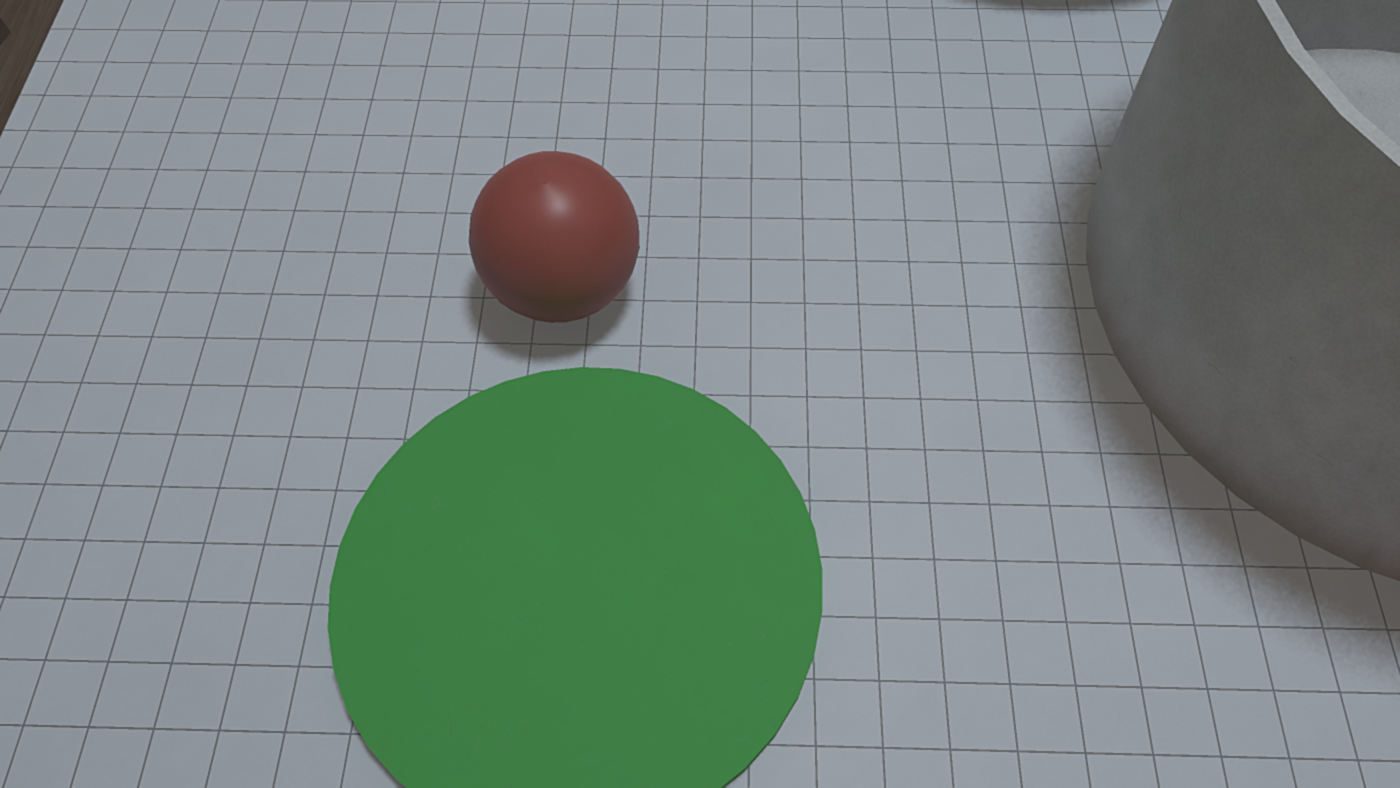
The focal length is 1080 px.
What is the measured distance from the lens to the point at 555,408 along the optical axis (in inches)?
9.81

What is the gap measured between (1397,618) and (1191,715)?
0.052 meters

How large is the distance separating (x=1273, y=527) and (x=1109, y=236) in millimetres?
75

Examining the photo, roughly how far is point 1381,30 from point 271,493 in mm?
315

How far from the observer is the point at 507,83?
1.005 ft

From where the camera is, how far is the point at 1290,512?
0.762 feet

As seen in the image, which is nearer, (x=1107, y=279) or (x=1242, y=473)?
(x=1242, y=473)

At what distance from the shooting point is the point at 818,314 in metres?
0.266

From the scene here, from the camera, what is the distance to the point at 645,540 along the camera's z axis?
233 mm

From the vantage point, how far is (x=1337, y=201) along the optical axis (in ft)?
0.584

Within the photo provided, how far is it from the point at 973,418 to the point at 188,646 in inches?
7.05

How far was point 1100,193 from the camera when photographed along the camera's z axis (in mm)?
269

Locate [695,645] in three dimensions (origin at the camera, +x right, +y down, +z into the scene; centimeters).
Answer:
(-0.1, 5.2, 22.1)

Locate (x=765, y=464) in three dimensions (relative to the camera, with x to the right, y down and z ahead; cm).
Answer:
(1.5, 1.6, 24.2)

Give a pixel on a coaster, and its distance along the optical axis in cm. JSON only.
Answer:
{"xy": [576, 591], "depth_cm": 22.7}

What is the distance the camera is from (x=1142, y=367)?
24.9 centimetres

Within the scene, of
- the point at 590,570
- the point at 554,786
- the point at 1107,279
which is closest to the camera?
the point at 554,786
